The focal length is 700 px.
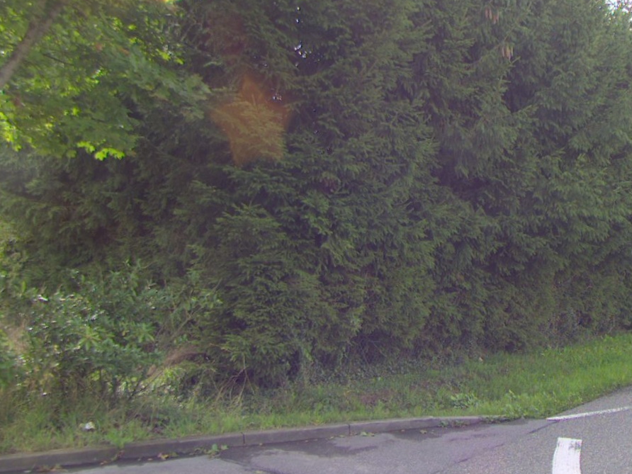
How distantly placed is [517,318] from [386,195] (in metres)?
4.21

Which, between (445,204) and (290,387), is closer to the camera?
(290,387)

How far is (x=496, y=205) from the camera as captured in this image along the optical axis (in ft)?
33.5

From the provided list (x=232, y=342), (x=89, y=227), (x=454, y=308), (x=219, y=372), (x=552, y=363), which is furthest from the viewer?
(x=89, y=227)

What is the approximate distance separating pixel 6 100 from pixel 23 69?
0.36 metres

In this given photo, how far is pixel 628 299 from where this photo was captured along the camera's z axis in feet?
52.3

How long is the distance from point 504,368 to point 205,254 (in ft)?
15.5

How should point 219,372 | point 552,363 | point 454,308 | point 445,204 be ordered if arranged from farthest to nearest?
point 552,363 → point 454,308 → point 445,204 → point 219,372

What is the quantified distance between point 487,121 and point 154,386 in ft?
16.5

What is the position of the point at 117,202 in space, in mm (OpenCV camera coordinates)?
(-2745, -449, 10179)

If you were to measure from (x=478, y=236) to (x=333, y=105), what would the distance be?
10.9 ft

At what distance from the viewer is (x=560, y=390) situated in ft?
27.3

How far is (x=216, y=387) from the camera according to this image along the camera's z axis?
766 centimetres

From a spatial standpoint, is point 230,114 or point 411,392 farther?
point 411,392

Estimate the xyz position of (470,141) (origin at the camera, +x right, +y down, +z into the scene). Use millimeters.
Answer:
(2022, -1202, 9031)

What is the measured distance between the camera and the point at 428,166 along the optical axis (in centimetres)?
972

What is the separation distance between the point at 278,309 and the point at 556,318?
25.9ft

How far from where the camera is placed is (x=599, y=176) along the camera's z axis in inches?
468

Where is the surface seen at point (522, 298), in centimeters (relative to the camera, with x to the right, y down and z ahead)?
(351, 100, 1153)

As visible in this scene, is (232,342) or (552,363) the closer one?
(232,342)

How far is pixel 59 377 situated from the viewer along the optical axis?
252 inches

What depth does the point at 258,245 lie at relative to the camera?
760 cm

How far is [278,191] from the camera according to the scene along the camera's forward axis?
297 inches
